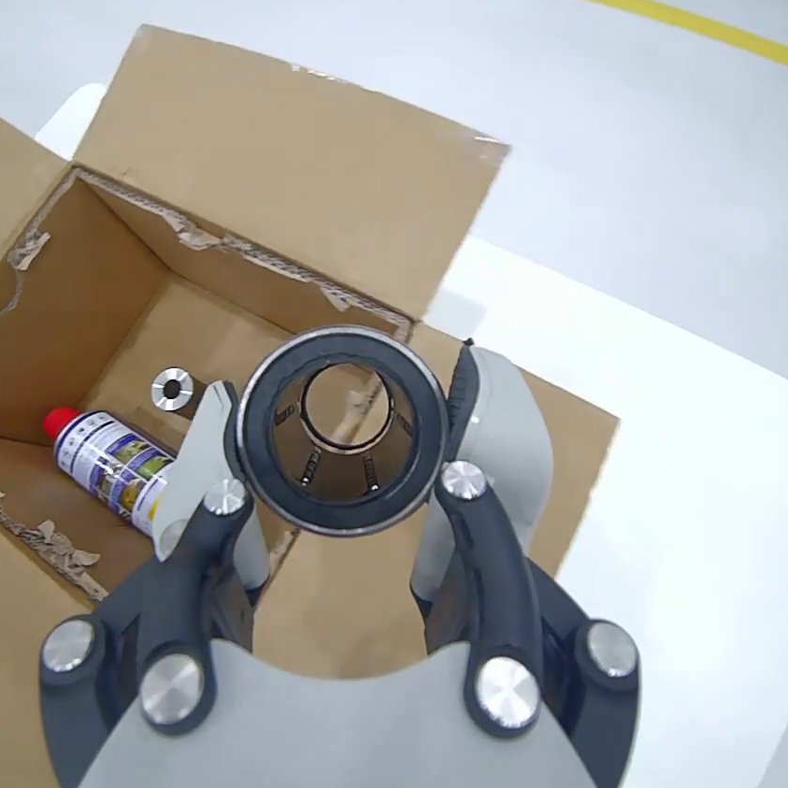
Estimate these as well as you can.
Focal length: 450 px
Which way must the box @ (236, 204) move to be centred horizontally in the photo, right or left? Right.
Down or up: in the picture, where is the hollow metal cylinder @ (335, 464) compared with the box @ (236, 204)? Down.
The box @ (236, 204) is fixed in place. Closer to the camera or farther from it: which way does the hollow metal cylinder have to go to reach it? Farther.
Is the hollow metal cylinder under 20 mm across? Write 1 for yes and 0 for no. 0
